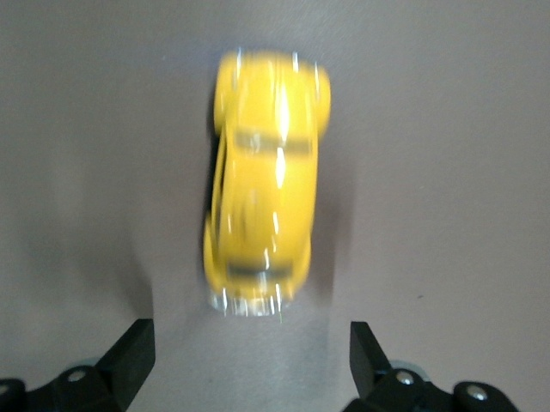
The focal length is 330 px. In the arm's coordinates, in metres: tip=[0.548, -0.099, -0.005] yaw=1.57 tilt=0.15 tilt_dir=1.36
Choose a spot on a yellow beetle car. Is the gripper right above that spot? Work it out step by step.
Yellow beetle car: at (264, 181)
Going straight down, the gripper lands at: (255, 328)
Gap right in the image ~ 0.002 m
Gap up in the image ~ 0.075 m
Image right, in the arm's axes = (cos(yaw), sin(yaw)) = (cos(1.57), sin(1.57)) = (0.001, 1.000)
Image up, in the arm's axes = (-sin(yaw), cos(yaw)) = (-1.000, 0.001)
Move = gap right * image right + gap up * image up = 0.002 * (0.001, 1.000) + 0.075 * (-1.000, 0.001) = (-0.075, 0.002) m
Target = tip + move = (0.548, -0.099) + (-0.075, 0.002) = (0.473, -0.097) m
Distance to move = sqrt((-0.075)**2 + 0.002**2) = 0.075 m
Lined up (within 0.02 m)? 0.075 >= 0.02, so no
